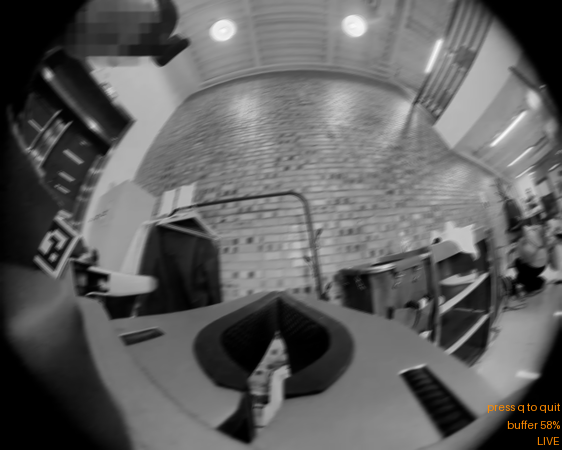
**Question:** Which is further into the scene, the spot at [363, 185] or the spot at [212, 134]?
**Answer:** the spot at [212, 134]

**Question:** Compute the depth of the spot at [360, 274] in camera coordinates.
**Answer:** about 522 millimeters

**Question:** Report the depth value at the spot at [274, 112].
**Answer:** about 1459 millimeters

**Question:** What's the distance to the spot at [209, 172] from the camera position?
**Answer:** about 1191 millimeters

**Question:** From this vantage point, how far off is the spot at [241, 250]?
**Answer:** about 937 millimeters

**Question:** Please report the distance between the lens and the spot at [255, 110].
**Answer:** about 1520 millimeters

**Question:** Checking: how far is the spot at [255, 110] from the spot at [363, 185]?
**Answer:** about 1745 millimeters

